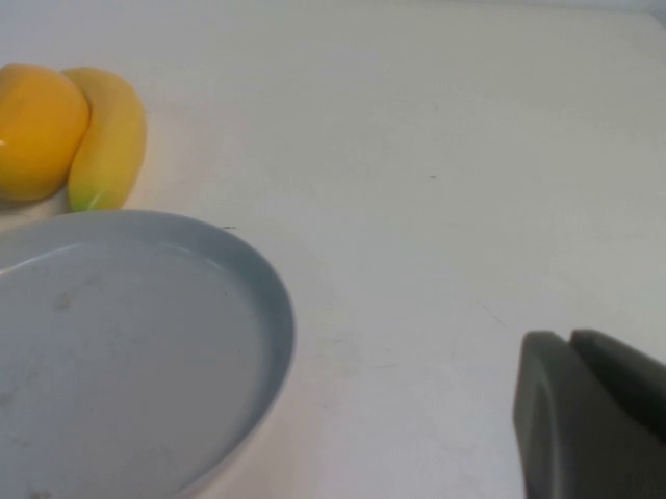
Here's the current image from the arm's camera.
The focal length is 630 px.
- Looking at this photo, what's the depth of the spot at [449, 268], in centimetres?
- around 38.4 cm
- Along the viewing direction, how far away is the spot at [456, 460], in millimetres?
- around 287 mm
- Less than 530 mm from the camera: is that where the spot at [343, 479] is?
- yes
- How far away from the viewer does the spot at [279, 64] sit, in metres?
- around 0.581 m
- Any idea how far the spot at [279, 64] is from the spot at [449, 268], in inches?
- around 11.6 in
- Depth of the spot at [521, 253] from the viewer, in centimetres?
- around 40.0 cm
